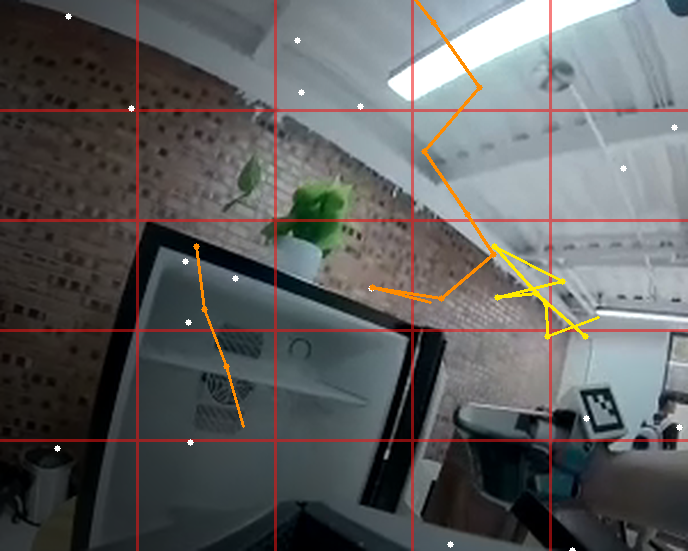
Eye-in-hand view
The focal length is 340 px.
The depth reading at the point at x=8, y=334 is 49.7 inches.
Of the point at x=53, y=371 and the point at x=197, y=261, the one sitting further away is the point at x=53, y=371.
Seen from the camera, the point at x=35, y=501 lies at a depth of 41.8 inches.
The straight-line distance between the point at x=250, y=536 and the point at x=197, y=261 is 15.7 inches.
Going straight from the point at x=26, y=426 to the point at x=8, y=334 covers 19.9 inches.
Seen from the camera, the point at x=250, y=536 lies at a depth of 2.8 inches.
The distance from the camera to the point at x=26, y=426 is 49.1 inches.
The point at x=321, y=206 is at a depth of 27.6 inches.
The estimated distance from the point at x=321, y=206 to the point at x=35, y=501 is 76.3 inches.
